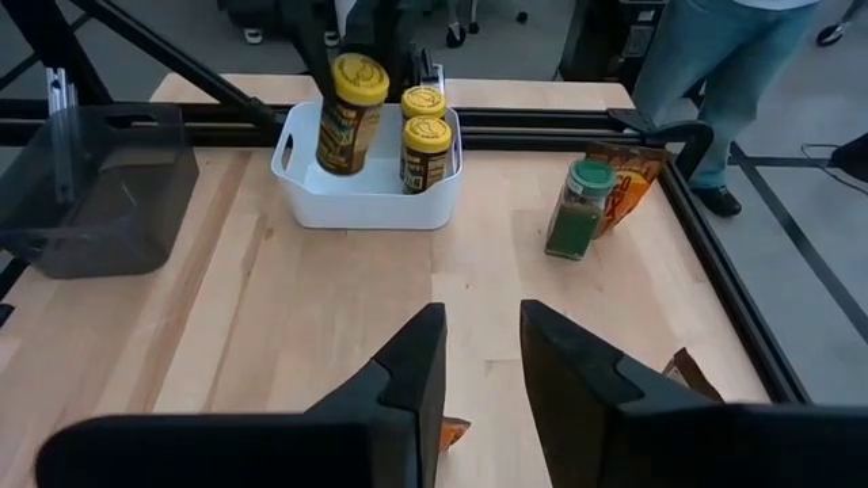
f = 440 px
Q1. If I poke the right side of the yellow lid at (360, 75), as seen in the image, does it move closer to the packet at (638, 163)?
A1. no

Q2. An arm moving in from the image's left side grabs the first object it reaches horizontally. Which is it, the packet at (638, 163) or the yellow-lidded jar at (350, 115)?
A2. the yellow-lidded jar

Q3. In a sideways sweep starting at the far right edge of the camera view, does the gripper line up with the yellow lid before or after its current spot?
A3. after

